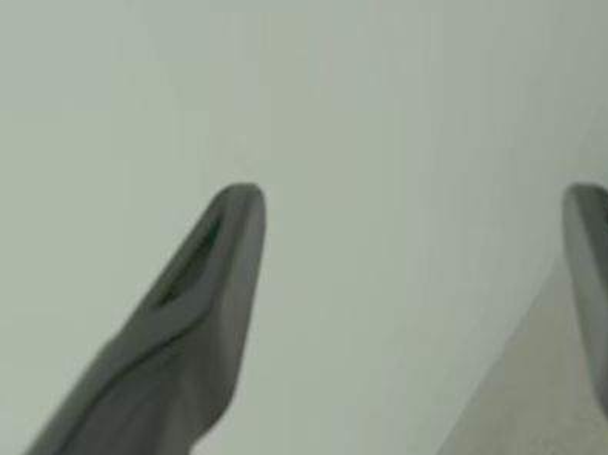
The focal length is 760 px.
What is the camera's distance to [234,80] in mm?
694

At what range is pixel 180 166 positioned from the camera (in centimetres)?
77.0

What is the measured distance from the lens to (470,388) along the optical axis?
88.1 cm

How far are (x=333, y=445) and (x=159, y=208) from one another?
1.330ft

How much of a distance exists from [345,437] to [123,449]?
943 mm

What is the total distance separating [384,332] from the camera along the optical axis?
85.2 centimetres

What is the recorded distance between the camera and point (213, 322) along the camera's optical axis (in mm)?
92

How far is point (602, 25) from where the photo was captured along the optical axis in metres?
0.580

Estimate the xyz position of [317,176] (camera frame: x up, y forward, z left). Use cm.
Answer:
(5.1, 73.9, -1.5)

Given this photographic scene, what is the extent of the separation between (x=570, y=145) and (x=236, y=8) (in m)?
0.321

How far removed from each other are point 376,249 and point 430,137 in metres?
0.150

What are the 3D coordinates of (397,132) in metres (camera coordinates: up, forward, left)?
(0.088, 0.687, -0.087)

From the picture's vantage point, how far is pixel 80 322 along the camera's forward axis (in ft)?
3.111

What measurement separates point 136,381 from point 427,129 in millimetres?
617

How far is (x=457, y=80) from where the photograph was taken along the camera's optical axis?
2.101 ft

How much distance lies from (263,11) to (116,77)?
0.167 meters

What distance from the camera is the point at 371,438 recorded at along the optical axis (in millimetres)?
978

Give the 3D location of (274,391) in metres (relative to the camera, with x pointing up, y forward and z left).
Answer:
(-0.200, 0.958, 0.033)
